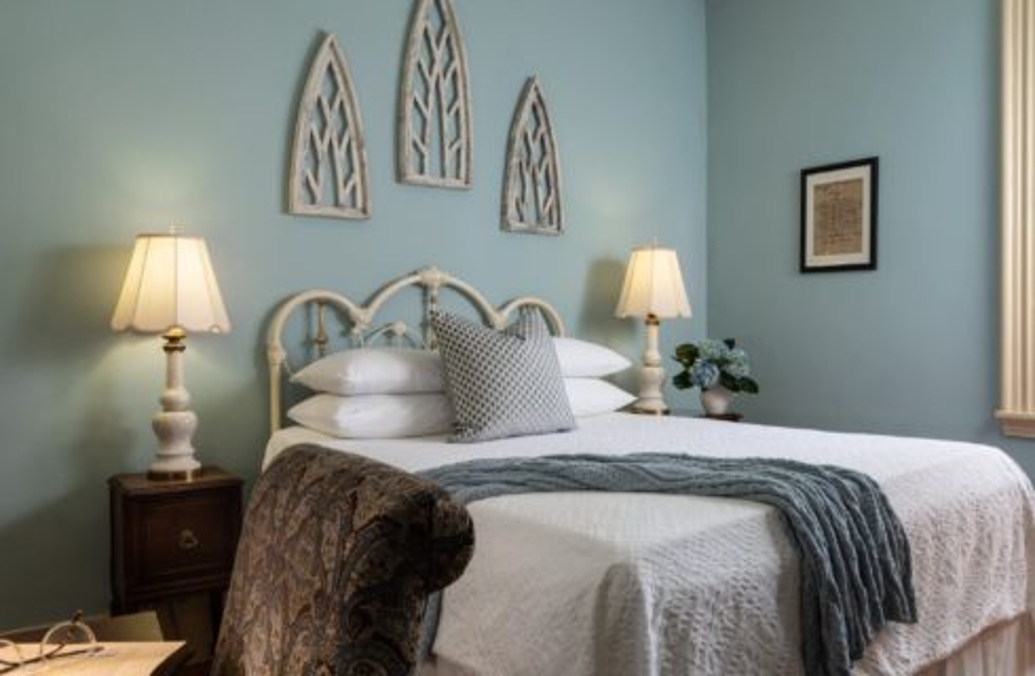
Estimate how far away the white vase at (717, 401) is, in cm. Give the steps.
Edge pixels: (700, 394), (734, 394)
Real size ≈ 15.2 cm
Apparent size = 734 - 700 = 34 px
Focal length ≈ 830 px
Depth = focal length × real size / apparent size = 830 × 15.2 / 34 = 371.1 cm
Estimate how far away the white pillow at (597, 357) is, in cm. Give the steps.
Edge pixels: (559, 362), (631, 362)
Real size ≈ 28.5 cm
Apparent size = 631 - 559 = 72 px
Depth = focal length × real size / apparent size = 830 × 28.5 / 72 = 328.5 cm
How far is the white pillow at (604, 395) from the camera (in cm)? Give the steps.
Edge pixels: (569, 401), (635, 397)
Real size ≈ 25.4 cm
Apparent size = √((635 - 569)² + (401 - 397)²) = 66 px
Depth = focal length × real size / apparent size = 830 × 25.4 / 66 = 319.4 cm
